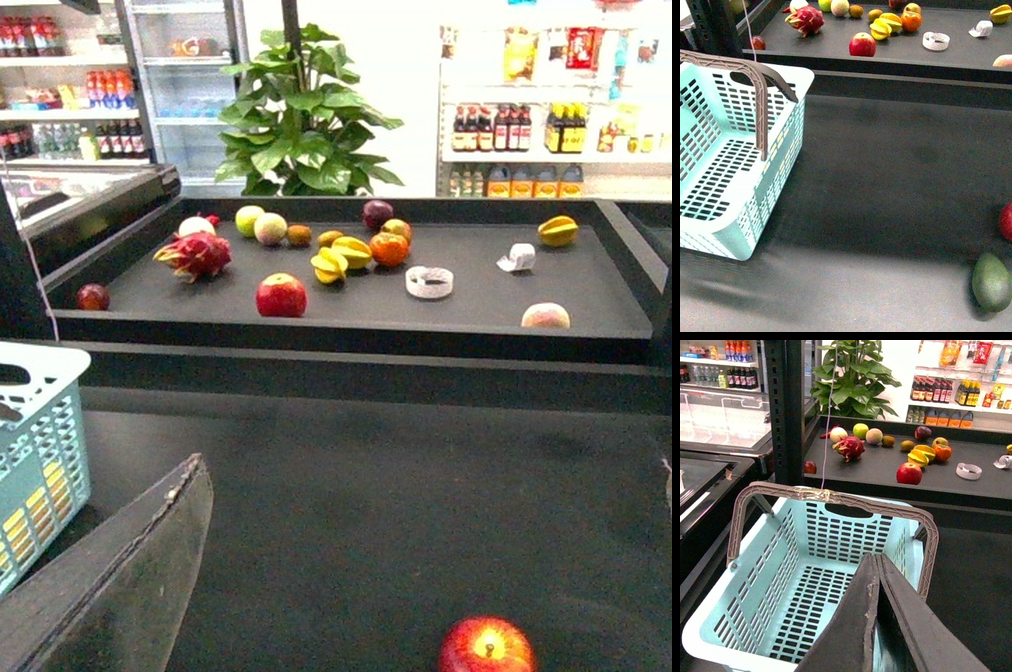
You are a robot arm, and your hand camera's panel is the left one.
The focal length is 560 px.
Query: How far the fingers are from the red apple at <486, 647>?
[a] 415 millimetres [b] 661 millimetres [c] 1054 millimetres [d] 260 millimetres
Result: [a] 415 millimetres
